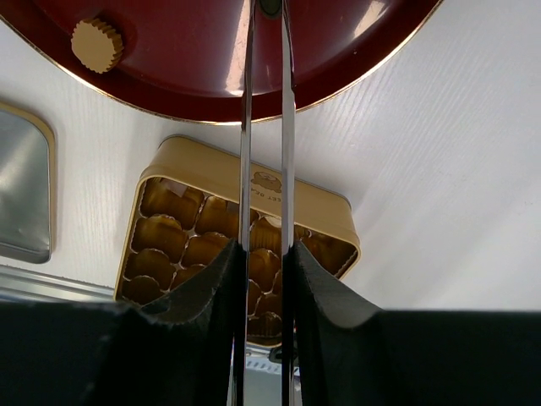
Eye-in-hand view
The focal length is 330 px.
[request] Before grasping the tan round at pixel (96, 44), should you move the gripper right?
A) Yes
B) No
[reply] B
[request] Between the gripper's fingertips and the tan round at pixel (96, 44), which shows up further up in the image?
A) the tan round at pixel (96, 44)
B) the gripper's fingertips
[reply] A
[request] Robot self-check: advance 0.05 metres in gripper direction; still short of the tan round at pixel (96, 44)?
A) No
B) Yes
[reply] B
